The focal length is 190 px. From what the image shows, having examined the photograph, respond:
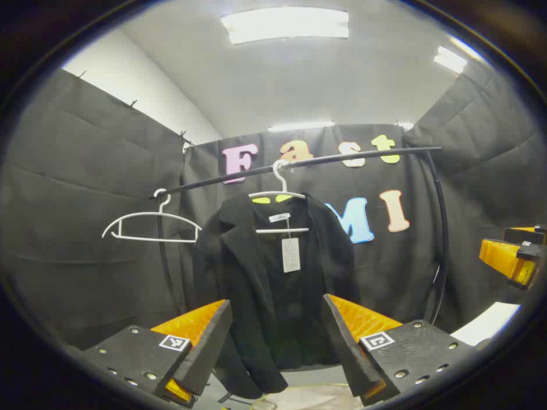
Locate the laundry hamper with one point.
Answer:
[304,399]

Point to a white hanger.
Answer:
[283, 191]

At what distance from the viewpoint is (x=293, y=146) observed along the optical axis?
134.6cm

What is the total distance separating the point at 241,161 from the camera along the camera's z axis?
137.7 centimetres

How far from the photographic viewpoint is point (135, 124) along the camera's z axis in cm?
91.7

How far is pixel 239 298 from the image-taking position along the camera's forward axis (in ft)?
1.048

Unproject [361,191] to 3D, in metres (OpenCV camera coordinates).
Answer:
(0.558, -0.101, 1.081)

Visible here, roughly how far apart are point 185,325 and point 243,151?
1.440 m

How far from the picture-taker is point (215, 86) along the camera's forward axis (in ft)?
6.366

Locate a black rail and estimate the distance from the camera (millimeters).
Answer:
(309, 163), 482 millimeters

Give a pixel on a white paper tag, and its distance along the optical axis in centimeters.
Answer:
(290, 255), 47.4 centimeters

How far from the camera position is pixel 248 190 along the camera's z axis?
4.276 ft

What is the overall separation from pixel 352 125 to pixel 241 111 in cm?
192.3

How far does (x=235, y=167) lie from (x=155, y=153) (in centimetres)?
63.9

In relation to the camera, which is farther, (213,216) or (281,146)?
(281,146)

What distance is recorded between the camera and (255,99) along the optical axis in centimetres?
230.7

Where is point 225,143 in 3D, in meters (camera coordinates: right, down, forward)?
(-0.407, -0.594, 1.462)

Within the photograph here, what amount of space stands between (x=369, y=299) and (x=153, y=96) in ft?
8.732

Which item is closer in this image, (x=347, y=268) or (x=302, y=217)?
(x=347, y=268)

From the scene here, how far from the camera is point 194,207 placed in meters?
1.264

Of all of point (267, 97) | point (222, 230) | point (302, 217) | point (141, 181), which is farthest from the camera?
point (267, 97)

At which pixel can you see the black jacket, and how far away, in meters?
(256, 274), 0.326 meters
